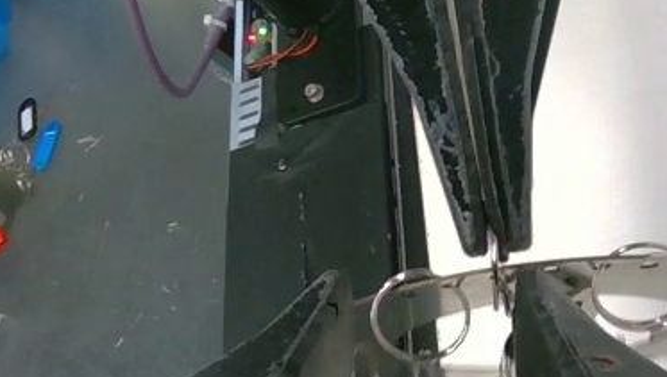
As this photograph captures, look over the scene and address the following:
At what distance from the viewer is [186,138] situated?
2.050ft

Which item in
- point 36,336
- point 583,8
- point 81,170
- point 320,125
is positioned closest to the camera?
point 583,8

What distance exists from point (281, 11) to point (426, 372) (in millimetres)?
280

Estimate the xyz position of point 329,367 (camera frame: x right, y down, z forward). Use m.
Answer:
(0.000, 0.026, 0.113)

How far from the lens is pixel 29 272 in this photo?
0.670m

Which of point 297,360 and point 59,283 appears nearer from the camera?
point 297,360

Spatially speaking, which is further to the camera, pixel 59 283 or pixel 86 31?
pixel 86 31

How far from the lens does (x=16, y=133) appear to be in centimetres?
75.1

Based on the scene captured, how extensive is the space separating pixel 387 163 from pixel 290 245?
86mm

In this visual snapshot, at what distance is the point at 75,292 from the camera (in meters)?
0.631

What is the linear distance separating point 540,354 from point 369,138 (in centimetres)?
42.3

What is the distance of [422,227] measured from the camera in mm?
477

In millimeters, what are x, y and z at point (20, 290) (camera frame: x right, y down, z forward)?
(-252, 84, 669)

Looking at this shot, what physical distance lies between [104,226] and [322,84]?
0.715ft

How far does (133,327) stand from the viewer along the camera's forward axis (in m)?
0.584

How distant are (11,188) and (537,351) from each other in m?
0.683

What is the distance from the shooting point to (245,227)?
21.85 inches

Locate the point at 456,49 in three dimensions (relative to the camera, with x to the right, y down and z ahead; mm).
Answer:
(22, -24, 134)

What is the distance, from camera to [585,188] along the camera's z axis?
0.426m

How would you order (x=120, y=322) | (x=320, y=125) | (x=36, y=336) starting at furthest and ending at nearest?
(x=36, y=336) → (x=120, y=322) → (x=320, y=125)

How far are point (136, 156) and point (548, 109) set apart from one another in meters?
0.347

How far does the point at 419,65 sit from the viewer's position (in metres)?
0.137

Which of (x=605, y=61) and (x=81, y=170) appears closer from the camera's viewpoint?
(x=605, y=61)
